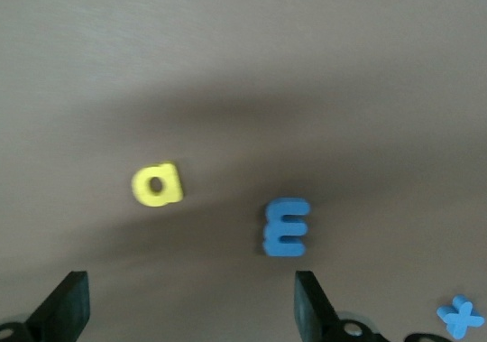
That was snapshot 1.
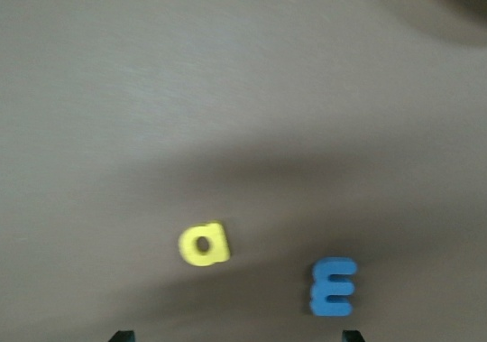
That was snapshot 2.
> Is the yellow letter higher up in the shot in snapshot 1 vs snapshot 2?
yes
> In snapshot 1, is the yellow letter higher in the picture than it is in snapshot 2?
yes
